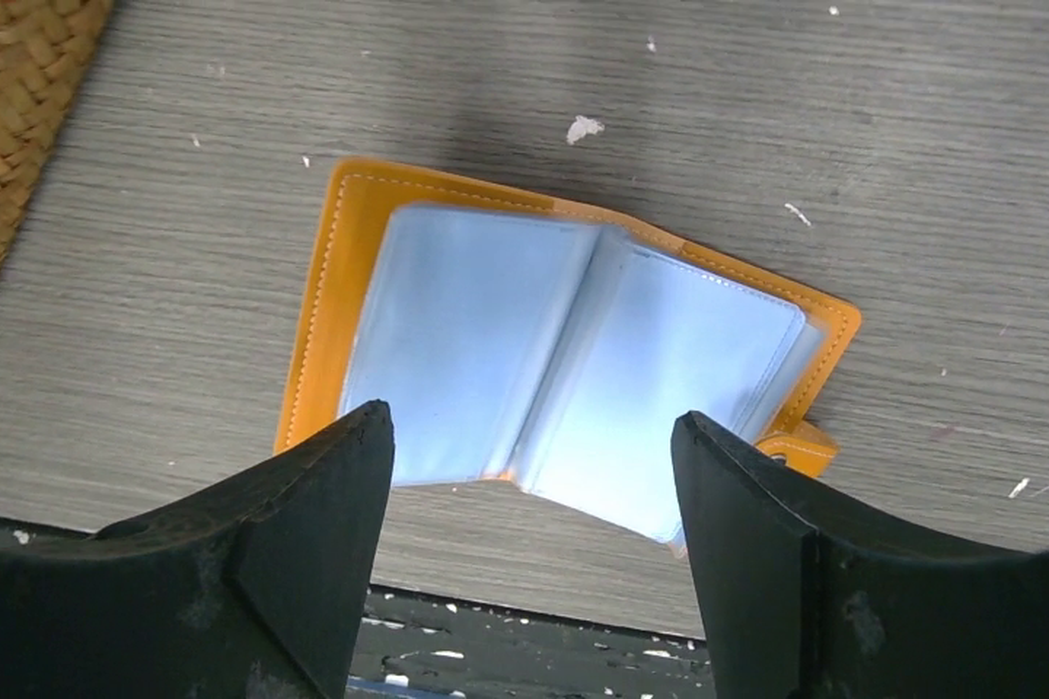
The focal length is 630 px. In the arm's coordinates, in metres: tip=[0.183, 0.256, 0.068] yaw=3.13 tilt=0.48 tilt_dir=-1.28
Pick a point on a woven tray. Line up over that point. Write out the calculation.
Woven tray: pixel (6, 47)
Spot straight below the gripper: (554, 354)
Gap right in the image ~ -0.128 m
Gap up in the image ~ 0.081 m
Image right, in the arm's axes = (cos(yaw), sin(yaw)) = (cos(3.13), sin(3.13)) = (-1.000, 0.012)
Image up, in the arm's axes = (-sin(yaw), cos(yaw)) = (-0.012, -1.000)
Move = gap right * image right + gap up * image up = -0.128 * (-1.000, 0.012) + 0.081 * (-0.012, -1.000) = (0.127, -0.083) m
Target = tip + move = (0.183, 0.256) + (0.127, -0.083) = (0.310, 0.173) m
Length of the move = sqrt(0.127**2 + (-0.083)**2) = 0.152 m
Already lined up (within 0.02 m)? 0.152 >= 0.02, so no
